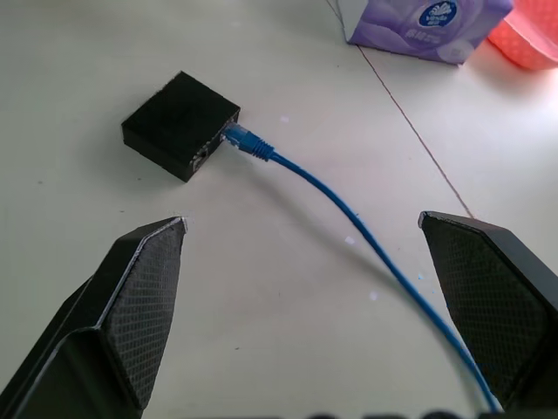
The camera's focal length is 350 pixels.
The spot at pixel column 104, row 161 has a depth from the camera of 19 cm.
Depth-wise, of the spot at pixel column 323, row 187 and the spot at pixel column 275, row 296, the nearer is the spot at pixel column 275, row 296.
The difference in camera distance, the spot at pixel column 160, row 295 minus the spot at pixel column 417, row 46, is -23 cm.
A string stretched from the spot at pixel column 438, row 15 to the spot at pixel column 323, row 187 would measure 20 cm.
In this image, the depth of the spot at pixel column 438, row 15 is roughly 29 cm.
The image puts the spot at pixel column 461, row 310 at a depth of 8 cm.
